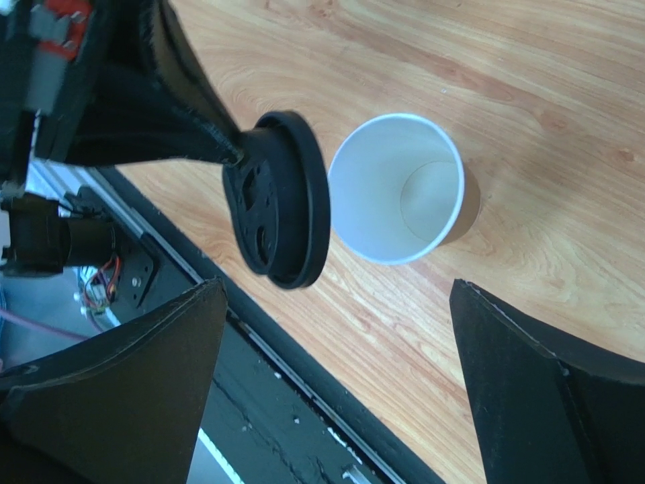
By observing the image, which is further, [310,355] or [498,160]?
[310,355]

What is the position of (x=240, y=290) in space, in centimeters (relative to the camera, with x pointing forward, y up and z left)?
(45.1, -5.0, 8.4)

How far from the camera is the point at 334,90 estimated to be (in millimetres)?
386

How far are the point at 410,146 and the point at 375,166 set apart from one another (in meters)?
0.027

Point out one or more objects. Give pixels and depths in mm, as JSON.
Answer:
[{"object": "lid", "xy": [282, 202], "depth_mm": 184}]

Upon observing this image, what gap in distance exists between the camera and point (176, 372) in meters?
0.108

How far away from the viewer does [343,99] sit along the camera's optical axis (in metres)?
0.381

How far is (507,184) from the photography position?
0.302 metres

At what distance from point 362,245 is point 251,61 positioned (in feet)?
0.895

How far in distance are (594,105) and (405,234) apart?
150 millimetres

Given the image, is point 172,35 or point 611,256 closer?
point 172,35

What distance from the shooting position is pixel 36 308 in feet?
2.226

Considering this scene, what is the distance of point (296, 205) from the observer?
18.5 cm

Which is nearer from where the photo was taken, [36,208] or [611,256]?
[611,256]

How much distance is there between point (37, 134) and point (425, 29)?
28.8cm

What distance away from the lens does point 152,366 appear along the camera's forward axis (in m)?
0.096

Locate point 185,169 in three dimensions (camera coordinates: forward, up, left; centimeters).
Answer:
(49.9, 8.3, 15.5)

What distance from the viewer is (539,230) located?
28.9 centimetres
